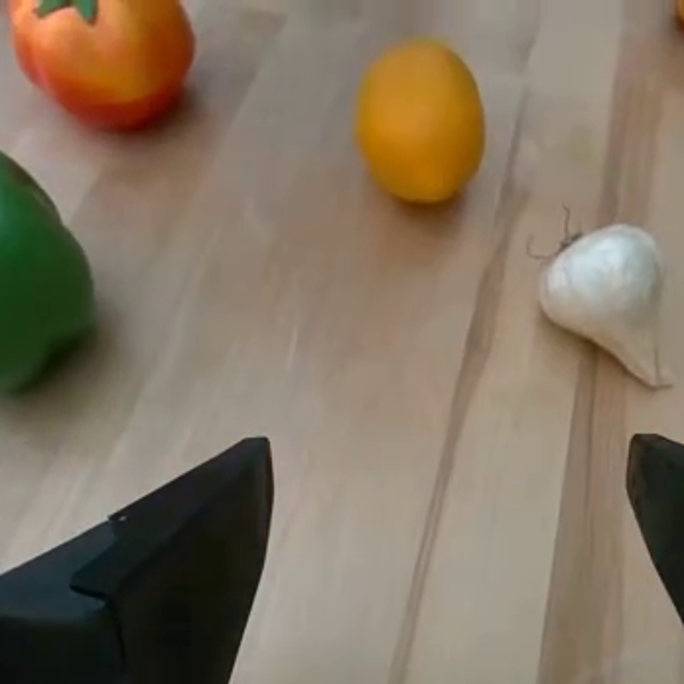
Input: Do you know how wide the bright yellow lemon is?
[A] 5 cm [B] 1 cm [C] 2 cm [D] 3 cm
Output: A
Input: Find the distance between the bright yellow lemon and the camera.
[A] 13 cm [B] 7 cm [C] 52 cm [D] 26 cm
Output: D
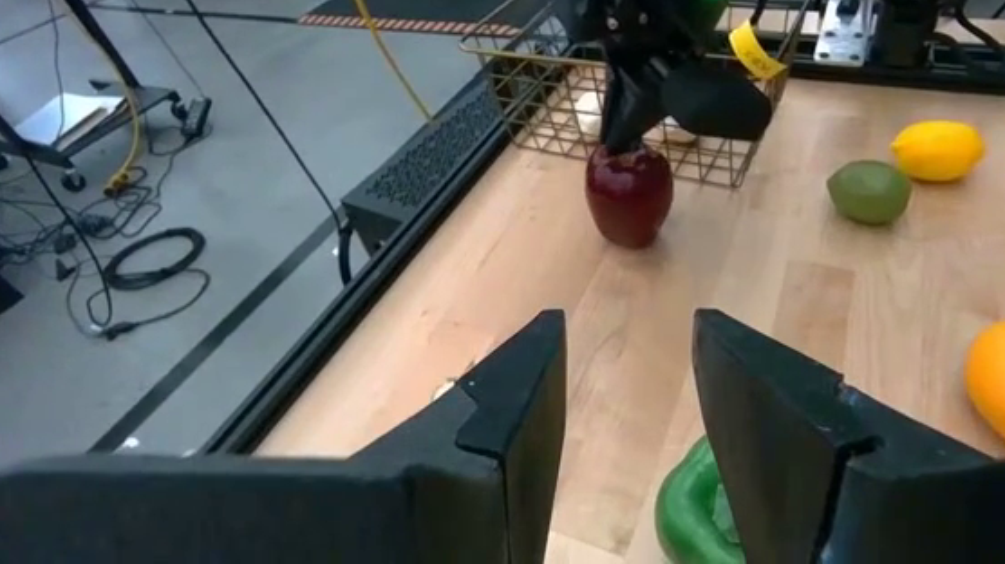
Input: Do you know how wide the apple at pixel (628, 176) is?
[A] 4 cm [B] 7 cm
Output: B
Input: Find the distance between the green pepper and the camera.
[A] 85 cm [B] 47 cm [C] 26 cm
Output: C
